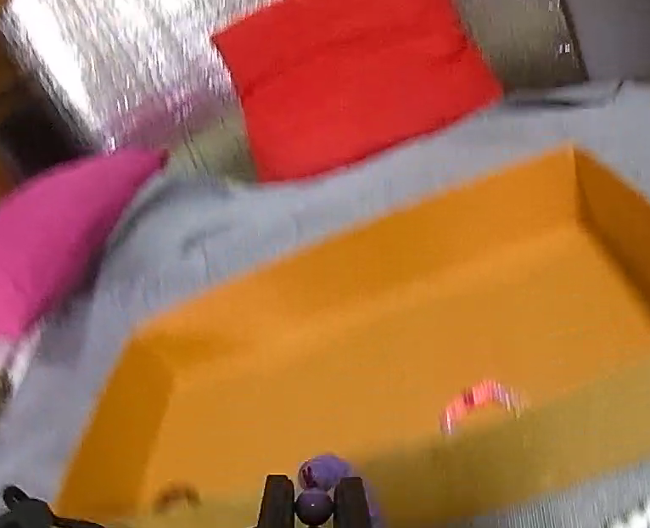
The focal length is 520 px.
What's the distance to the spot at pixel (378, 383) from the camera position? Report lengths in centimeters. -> It's about 30.8 cm away.
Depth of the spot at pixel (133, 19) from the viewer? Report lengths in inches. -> 35.5 in.
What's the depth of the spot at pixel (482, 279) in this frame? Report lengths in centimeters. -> The depth is 34.5 cm.
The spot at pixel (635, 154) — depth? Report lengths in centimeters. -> Approximately 39.0 cm.
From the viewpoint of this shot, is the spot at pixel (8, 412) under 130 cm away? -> Yep.
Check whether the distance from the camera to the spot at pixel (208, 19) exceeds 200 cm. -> Nope.
